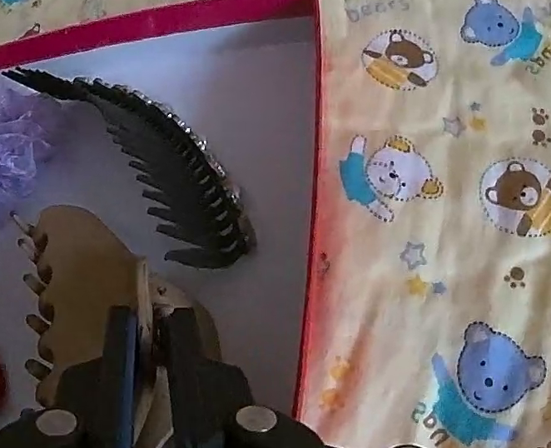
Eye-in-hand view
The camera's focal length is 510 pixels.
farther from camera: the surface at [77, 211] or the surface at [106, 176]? surface at [106, 176]
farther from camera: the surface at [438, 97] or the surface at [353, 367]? surface at [438, 97]
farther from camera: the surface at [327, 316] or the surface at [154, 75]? surface at [154, 75]
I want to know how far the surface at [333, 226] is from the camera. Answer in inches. 6.5
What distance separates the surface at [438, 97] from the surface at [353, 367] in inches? 3.9
